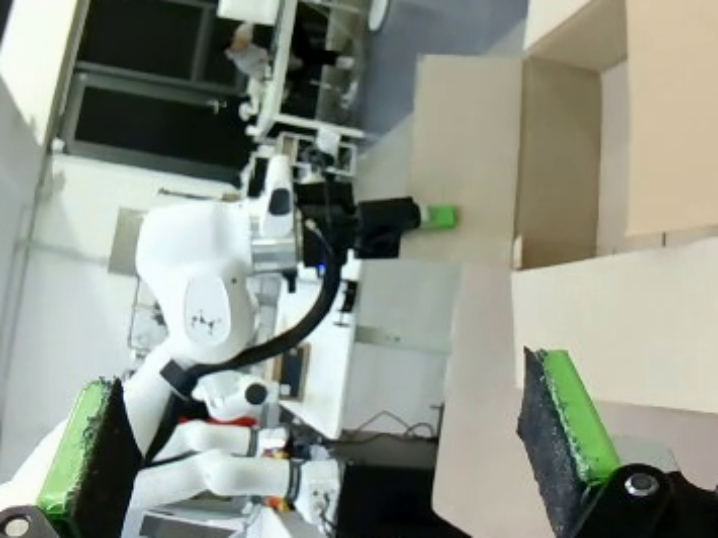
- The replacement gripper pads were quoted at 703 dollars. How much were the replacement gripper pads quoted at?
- 703 dollars
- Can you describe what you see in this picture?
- A sideways view of a lab shows a white robot arm with a black gripper reaching over an open cardboard box, with more white robotic equipment and desks in the background.
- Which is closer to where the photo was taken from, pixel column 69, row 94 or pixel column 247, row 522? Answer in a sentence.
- Between pixel column 69, row 94 and pixel column 247, row 522, the lens is nearest to pixel column 247, row 522.
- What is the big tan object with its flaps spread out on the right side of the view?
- It is an open cardboard box.
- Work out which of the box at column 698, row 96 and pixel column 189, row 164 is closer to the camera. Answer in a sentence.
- Depth-wise, of the box at column 698, row 96 and pixel column 189, row 164, the nearer is the box at column 698, row 96.
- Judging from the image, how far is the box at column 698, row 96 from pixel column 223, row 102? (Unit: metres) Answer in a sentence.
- distance from the box at column 698, row 96 to pixel column 223, row 102 is roughly 5.24 m
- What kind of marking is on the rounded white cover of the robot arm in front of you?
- A small dark branching logo
